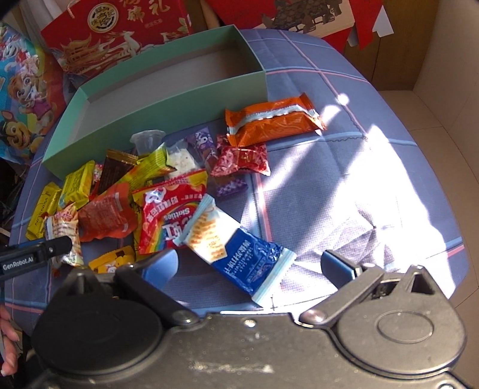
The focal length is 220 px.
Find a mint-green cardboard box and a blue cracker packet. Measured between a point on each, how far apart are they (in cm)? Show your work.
Mint-green cardboard box: at (180, 84), depth ~ 34.7 cm
Blue cracker packet: at (255, 264), depth ~ 17.7 cm
Offset across the image ~ 28.5 cm
Depth offset = 34.7 - 17.7 = 17.0 cm
Distance = sqrt(offset across the image**2 + depth offset**2) = sqrt(28.5**2 + 17.0**2) = 33.2 cm
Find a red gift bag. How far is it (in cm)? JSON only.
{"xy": [95, 35], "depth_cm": 28.8}
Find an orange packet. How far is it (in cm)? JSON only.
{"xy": [263, 122], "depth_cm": 24.0}
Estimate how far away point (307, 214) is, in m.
0.206
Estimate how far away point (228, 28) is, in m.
0.355
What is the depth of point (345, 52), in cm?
74.3
